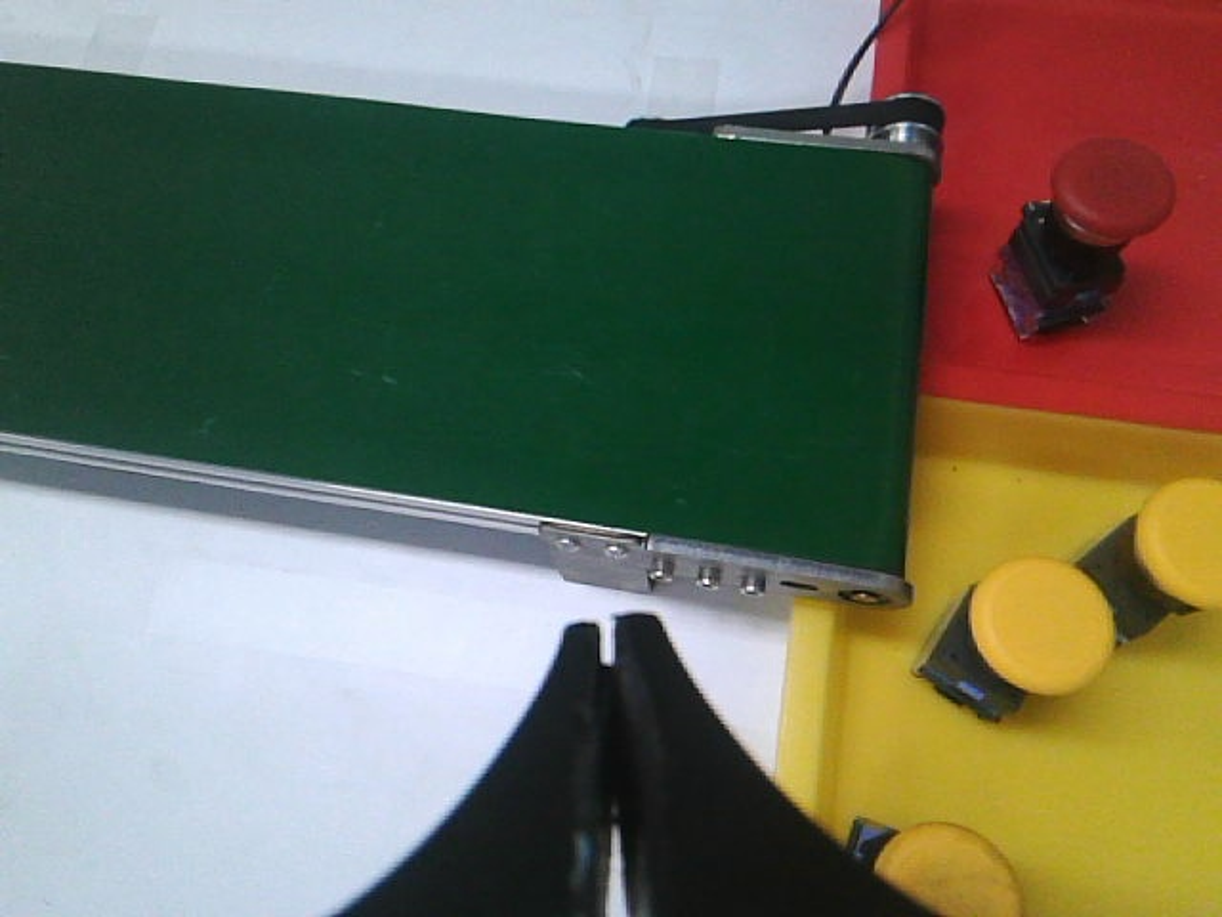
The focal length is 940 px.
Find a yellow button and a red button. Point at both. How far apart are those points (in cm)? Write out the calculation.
Yellow button: at (1041, 621), depth: about 26.2 cm
Red button: at (1114, 186), depth: about 30.9 cm
Gap in the image plane: about 14.0 cm
Depth gap = 30.9 - 26.2 = 4.7 cm
Total distance = sqrt(gap in the image plane^2 + depth gap^2) = sqrt(14.0^2 + 4.7^2) = 14.8 cm
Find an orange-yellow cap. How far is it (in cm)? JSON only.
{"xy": [936, 860], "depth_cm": 24.2}
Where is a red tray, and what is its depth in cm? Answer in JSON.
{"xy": [1033, 77], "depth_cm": 41.7}
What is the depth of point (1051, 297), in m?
0.34
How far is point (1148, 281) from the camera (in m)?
0.38
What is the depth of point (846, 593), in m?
0.29
